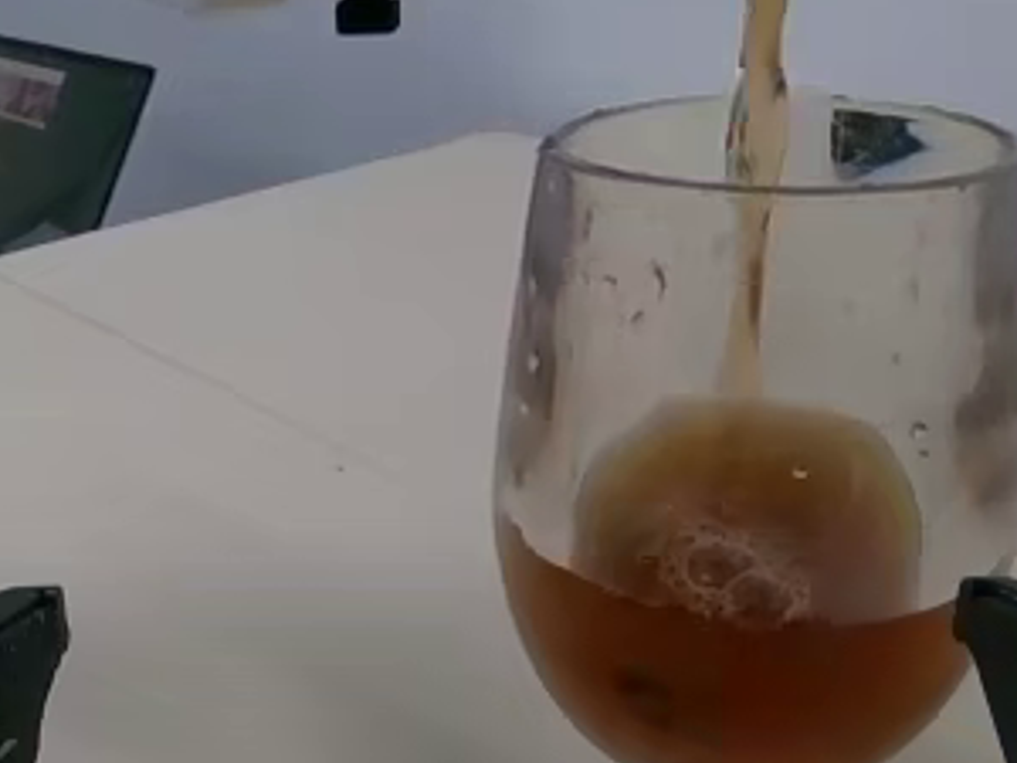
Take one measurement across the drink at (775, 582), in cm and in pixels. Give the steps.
Physical size ≈ 5.3 cm
Edges: (554, 694), (915, 513)
Size in pixels = √((915 − 554)² + (694 − 513)²) = 404 px
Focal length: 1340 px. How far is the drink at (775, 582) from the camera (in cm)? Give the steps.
Distance = focal length × physical size / size in pixels = 1340 × 5.3 / 404 = 17.6 cm
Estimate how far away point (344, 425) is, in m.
0.488
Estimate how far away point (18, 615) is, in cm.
9.2
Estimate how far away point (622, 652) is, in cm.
17.0
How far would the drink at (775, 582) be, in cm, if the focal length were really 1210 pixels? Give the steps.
Distance = focal length × physical size / size in pixels = 1210 × 5.3 / 404 = 15.9 cm
